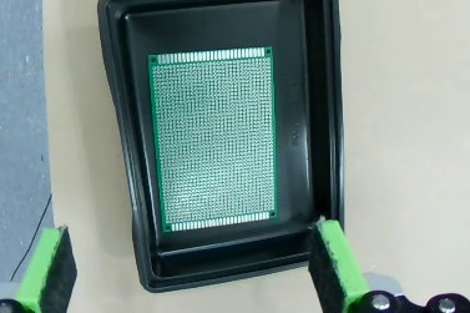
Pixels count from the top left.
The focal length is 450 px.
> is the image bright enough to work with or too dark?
bright enough
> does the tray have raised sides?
Yes, it has raised sides all round.
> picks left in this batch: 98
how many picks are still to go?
98 picks
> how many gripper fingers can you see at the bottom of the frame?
There are two gripper fingers in view.
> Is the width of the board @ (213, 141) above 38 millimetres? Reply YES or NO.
YES
